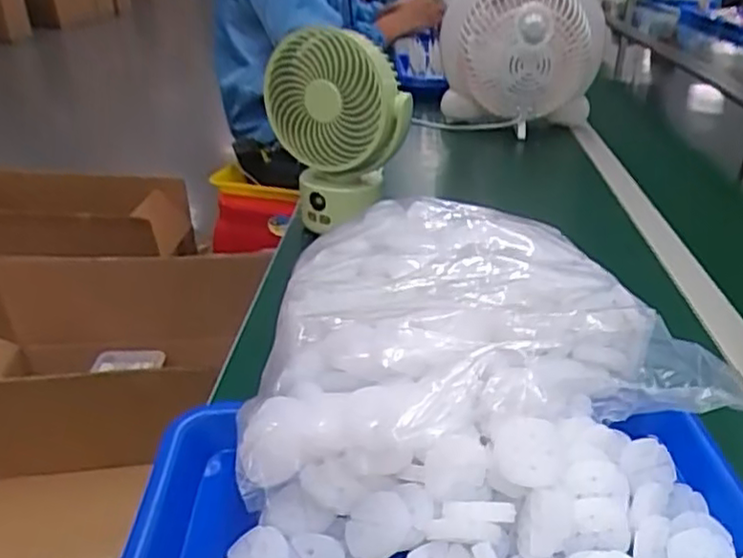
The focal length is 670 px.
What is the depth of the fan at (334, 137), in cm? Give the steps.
Opposite edges: (322, 26), (322, 233)
True size ≈ 21.0 cm
Size in the image = 233 - 26 = 207 px
Depth = focal length × true size / size in the image = 670 × 21.0 / 207 = 68.0 cm
